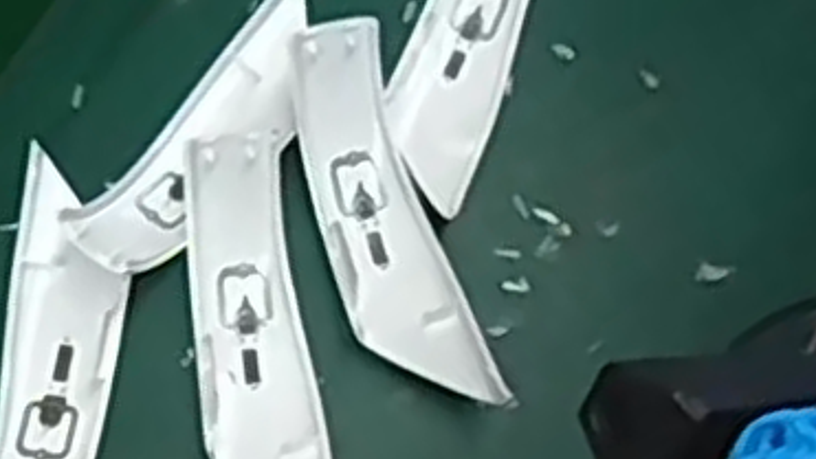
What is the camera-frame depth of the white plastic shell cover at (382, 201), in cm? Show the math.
Edge pixels: (320, 23), (453, 393)
Actual size parallel to the image plane ≈ 17.8 cm
Size in pixels = √((453 - 320)² + (393 - 23)²) = 393 px
Focal length ≈ 1340 px
Distance = focal length · actual size / size in pixels = 1340 · 17.8 / 393 = 60.7 cm
